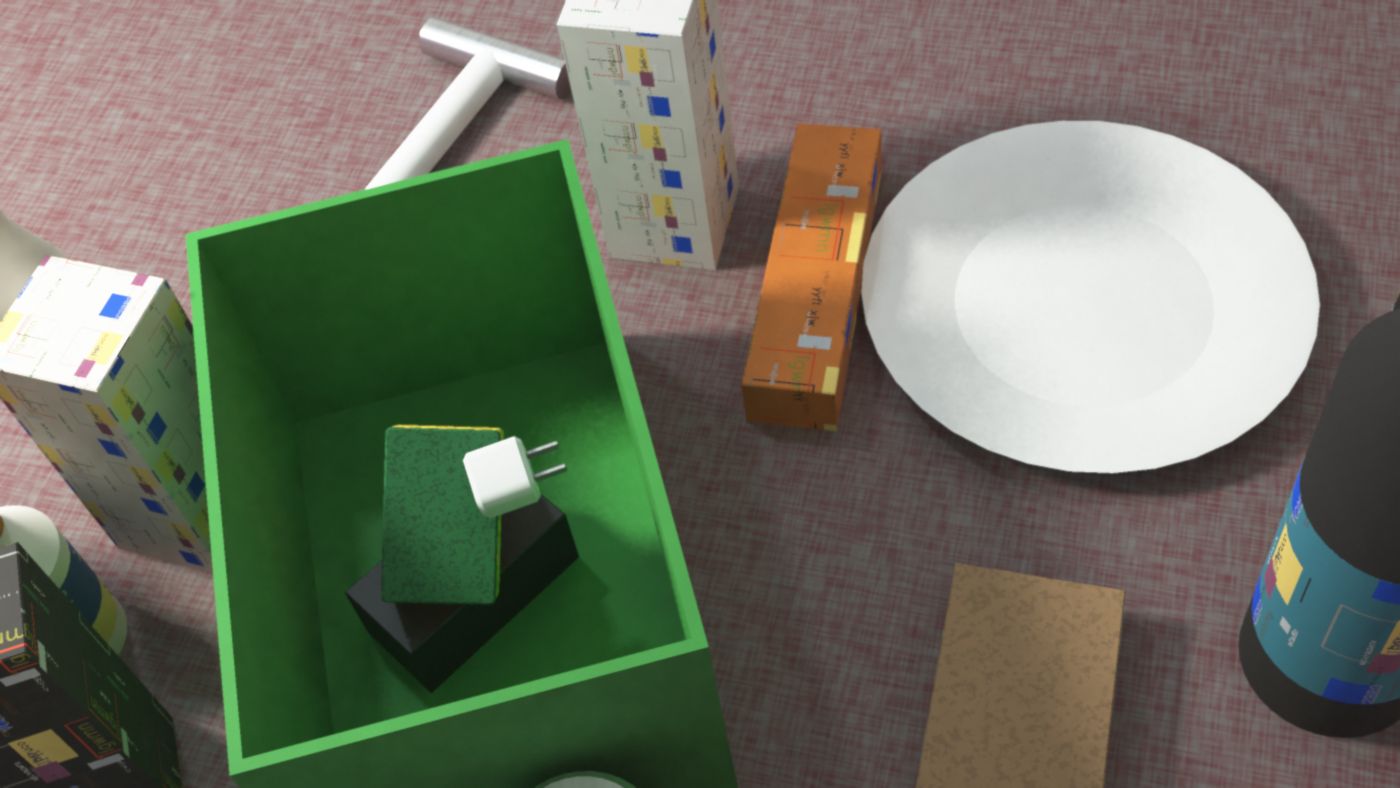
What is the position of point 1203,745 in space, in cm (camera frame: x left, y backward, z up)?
(-24.7, -80.8, -17.2)

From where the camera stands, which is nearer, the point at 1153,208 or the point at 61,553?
the point at 61,553

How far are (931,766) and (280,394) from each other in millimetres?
425

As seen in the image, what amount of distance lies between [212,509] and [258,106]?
471 millimetres

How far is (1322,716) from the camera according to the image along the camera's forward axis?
31.07 inches

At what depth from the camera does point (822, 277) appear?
3.114 feet

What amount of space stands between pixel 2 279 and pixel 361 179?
0.944 ft

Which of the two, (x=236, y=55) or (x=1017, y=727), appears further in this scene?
(x=236, y=55)

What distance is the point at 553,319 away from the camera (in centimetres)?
95.2

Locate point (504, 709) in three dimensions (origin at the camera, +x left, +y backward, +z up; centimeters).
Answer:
(8.0, -67.7, -13.0)

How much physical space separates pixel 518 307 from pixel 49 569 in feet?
0.932

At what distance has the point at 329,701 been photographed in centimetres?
86.3

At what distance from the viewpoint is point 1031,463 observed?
88.4 centimetres

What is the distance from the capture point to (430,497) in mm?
810

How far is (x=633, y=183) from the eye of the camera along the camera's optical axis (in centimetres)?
95.7

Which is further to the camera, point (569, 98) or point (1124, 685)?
point (569, 98)

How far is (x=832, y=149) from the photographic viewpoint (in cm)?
100.5
